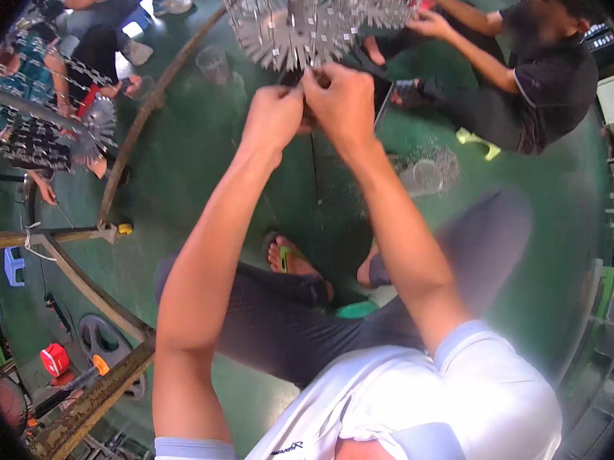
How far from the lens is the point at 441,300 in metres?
0.26

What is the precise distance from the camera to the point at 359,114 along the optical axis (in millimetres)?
247

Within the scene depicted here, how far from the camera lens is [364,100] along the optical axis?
23.8 centimetres

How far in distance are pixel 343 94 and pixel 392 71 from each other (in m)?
0.69

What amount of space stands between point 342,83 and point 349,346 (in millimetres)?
443

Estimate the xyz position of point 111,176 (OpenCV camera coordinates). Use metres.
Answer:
(-0.626, -0.169, 0.547)

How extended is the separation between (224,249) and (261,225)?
50.4cm

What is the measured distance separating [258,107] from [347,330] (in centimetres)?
42.9

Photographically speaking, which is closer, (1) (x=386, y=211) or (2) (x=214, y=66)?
(1) (x=386, y=211)

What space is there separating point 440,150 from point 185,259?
34.97 inches

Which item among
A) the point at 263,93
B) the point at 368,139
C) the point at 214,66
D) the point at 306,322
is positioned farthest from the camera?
the point at 214,66

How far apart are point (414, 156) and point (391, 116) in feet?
0.55

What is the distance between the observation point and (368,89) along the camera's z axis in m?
0.23

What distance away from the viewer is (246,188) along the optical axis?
0.23 m

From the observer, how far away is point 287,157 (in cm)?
74.6

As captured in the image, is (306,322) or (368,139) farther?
(306,322)

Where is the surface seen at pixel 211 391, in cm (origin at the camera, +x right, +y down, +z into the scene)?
(-11.4, 19.1, 21.4)

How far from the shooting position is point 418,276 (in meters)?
0.29

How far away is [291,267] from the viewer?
0.69 metres

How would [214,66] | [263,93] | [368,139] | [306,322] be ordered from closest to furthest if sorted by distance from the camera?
[263,93], [368,139], [306,322], [214,66]

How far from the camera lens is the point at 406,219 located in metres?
0.28

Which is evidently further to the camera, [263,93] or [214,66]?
[214,66]

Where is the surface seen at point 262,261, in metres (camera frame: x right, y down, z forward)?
(-0.137, 0.097, 0.714)
